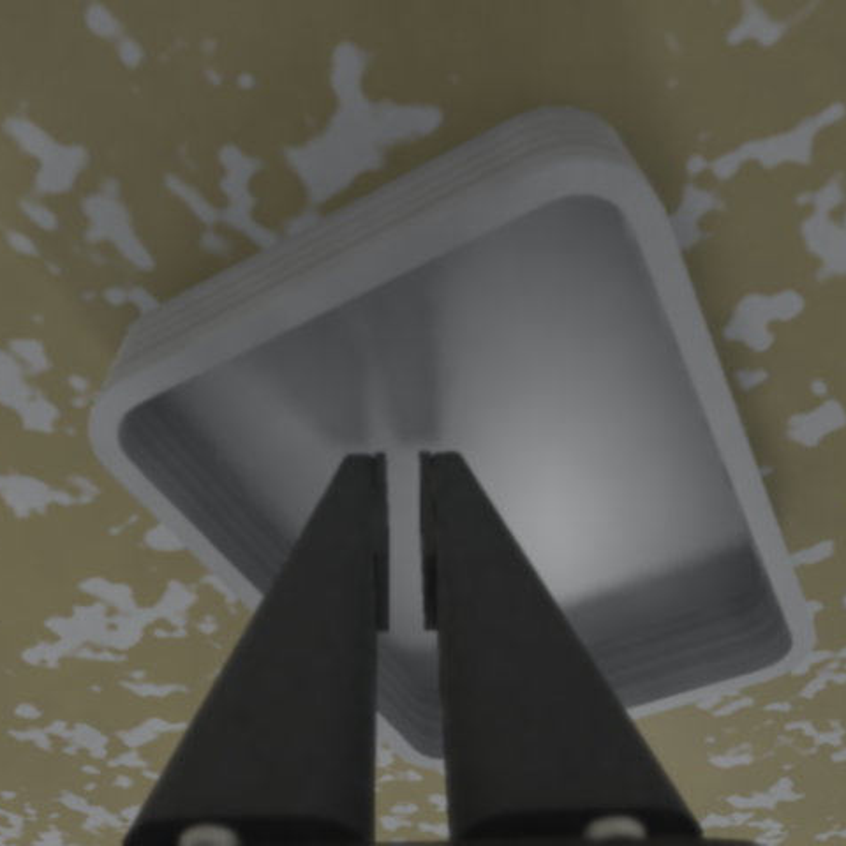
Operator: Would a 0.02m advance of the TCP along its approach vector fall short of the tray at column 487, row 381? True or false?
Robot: false
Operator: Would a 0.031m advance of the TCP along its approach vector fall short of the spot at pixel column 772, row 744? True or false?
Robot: false
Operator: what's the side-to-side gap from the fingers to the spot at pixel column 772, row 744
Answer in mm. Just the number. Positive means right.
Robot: 94
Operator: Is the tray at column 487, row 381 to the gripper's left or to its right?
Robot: right
